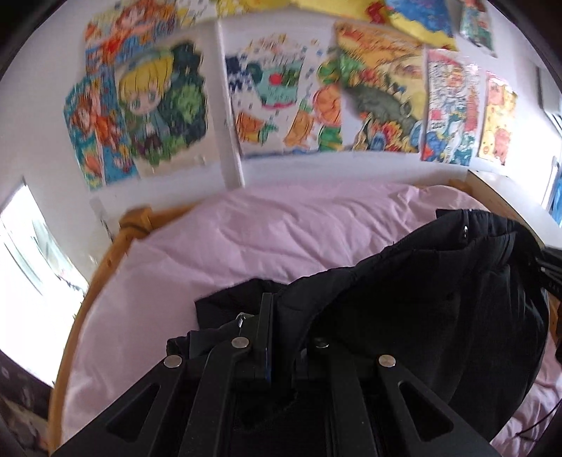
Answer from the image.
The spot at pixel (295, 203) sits 44.8 cm from the camera.
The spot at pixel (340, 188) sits 50.8 cm from the camera.
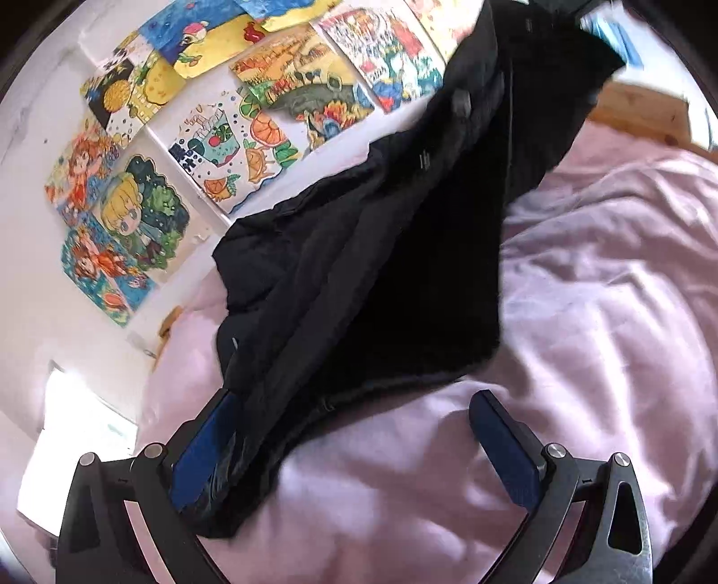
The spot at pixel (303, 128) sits 61.1 cm from the camera.
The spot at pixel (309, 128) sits 61.7 cm from the camera.
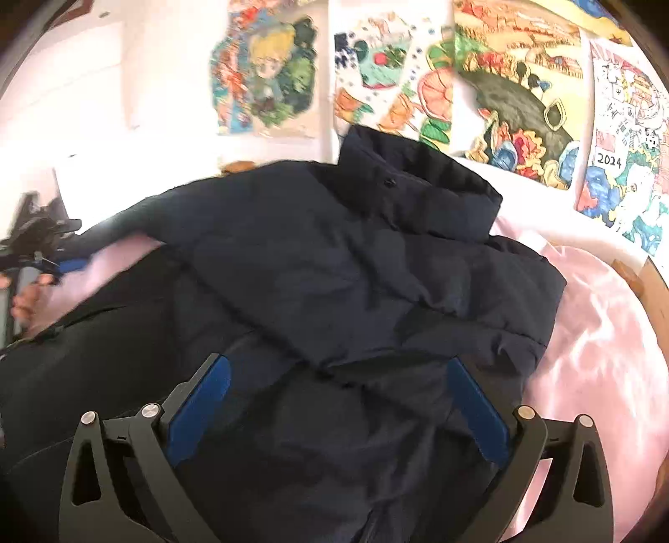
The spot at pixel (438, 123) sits 40.0 cm from the camera.
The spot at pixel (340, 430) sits 18.7 cm from the camera.
